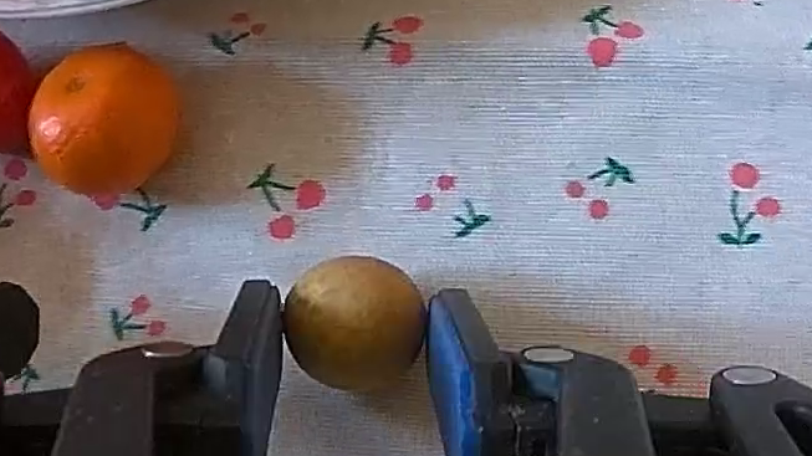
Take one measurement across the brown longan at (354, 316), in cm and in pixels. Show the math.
Real size ≈ 2.2 cm
Endpoints: (348, 390), (360, 256)
Size in the image = √((360 - 348)² + (390 - 256)²) = 135 px
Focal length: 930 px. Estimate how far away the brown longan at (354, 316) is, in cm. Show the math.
Depth = focal length × real size / size in the image = 930 × 2.2 / 135 = 15.2 cm
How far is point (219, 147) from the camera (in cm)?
20.2
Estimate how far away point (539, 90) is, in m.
0.196
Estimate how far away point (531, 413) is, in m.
0.100
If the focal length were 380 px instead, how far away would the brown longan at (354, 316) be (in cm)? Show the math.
Depth = focal length × real size / size in the image = 380 × 2.2 / 135 = 6.2 cm
